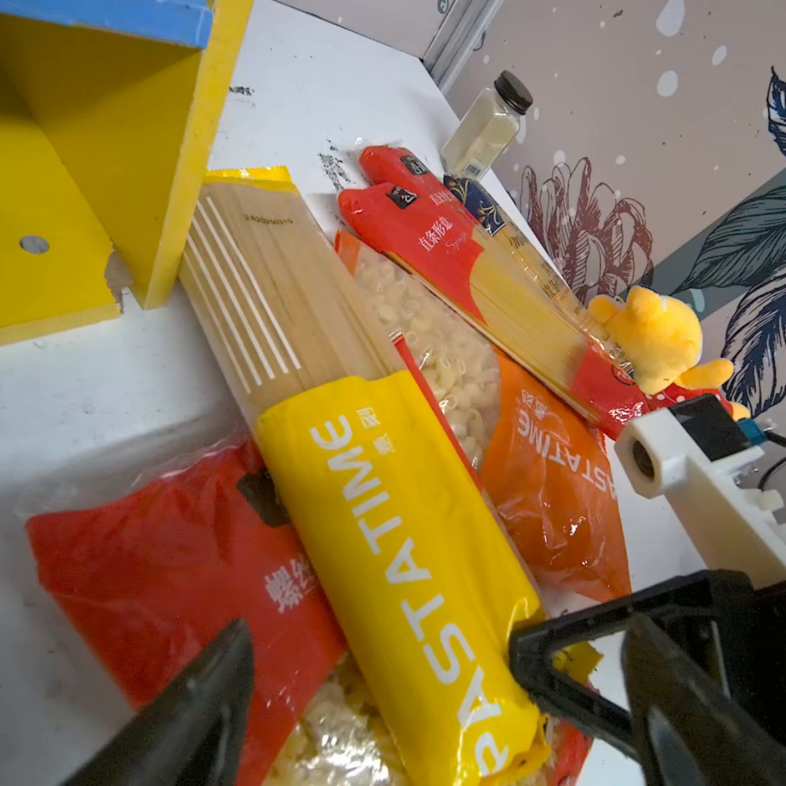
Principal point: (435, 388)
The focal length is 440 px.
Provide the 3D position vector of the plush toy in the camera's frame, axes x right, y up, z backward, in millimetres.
(225, 56, -454)

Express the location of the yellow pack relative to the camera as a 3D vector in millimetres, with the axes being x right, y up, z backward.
(-8, -62, -166)

